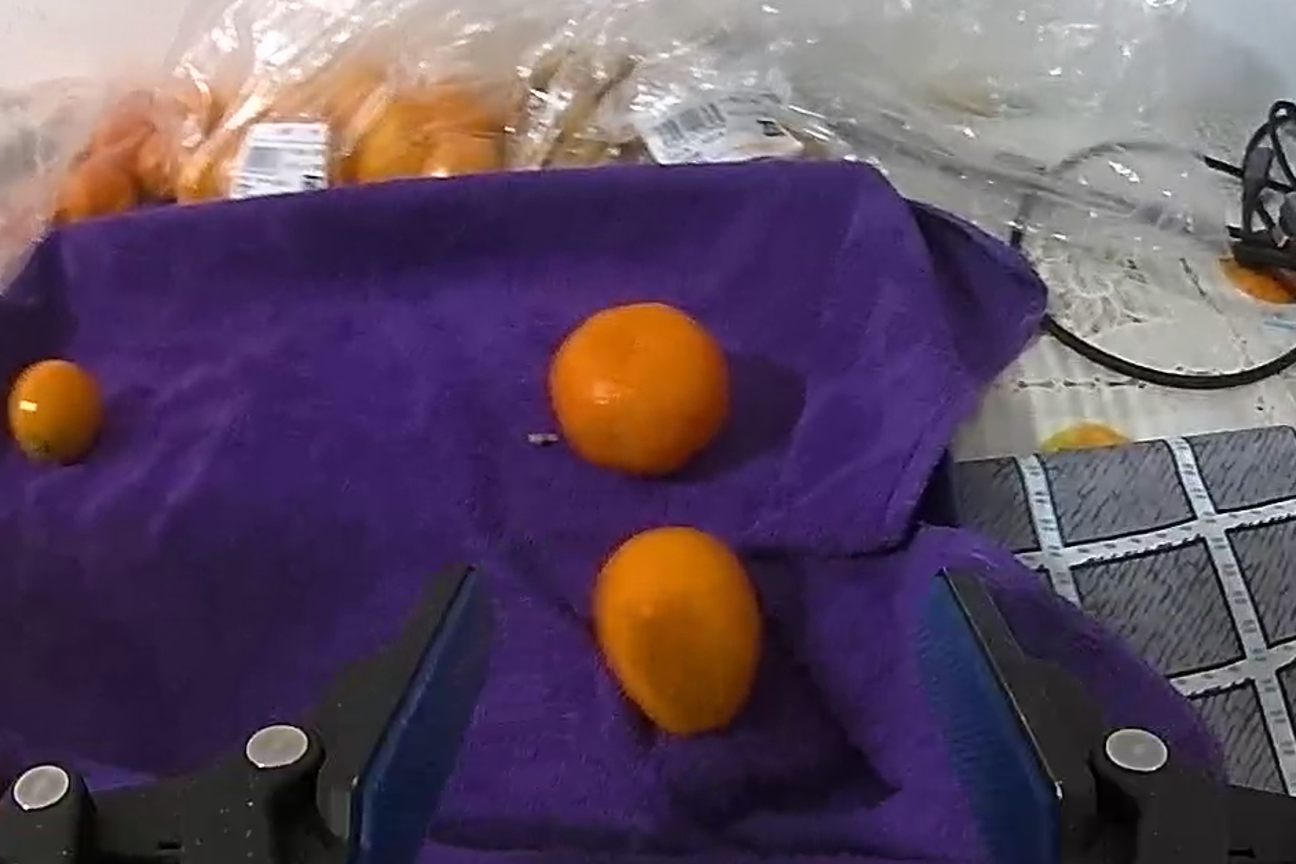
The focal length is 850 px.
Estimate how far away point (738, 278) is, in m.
0.25
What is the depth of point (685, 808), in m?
0.14
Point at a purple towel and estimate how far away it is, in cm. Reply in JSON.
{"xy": [322, 380], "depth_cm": 24.2}
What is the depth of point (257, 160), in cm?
31.1
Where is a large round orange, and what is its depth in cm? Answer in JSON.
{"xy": [634, 380], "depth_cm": 19.1}
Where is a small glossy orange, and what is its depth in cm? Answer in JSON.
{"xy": [54, 412], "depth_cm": 20.9}
